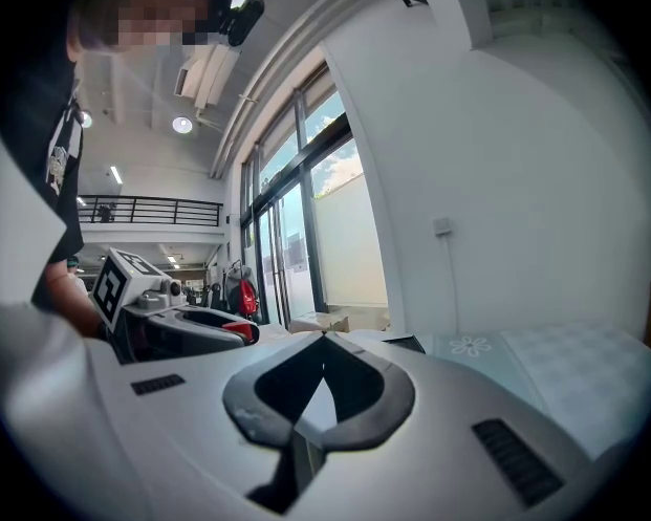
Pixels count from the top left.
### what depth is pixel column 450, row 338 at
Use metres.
0.514 metres

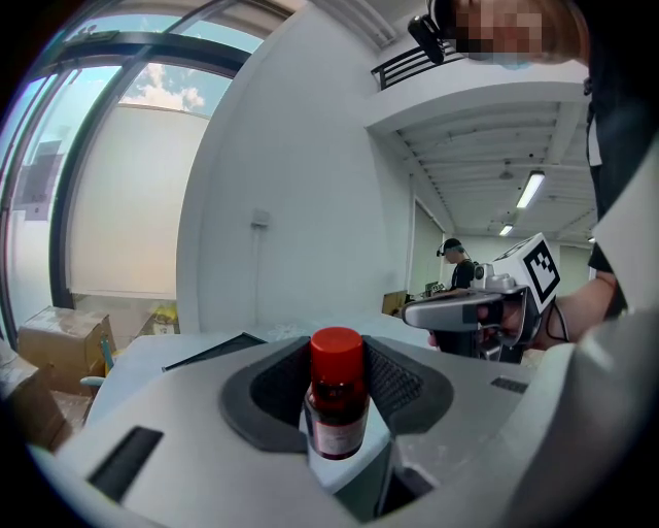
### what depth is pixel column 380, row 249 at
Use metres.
1.526 metres

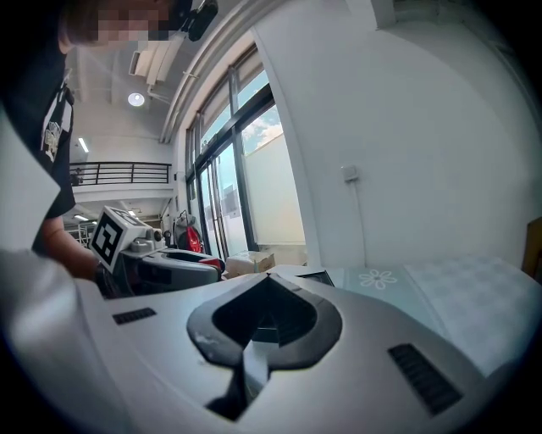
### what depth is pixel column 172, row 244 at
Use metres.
2.363 metres

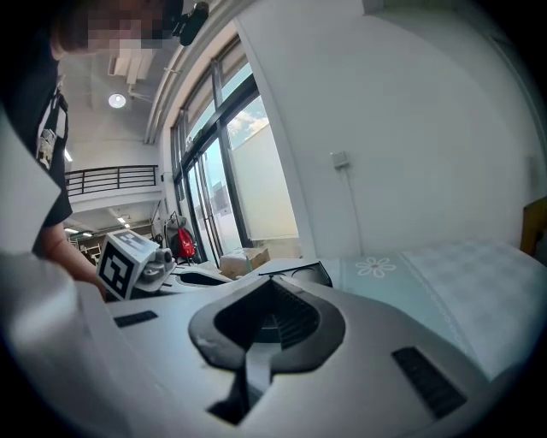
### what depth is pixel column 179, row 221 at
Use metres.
2.308 metres

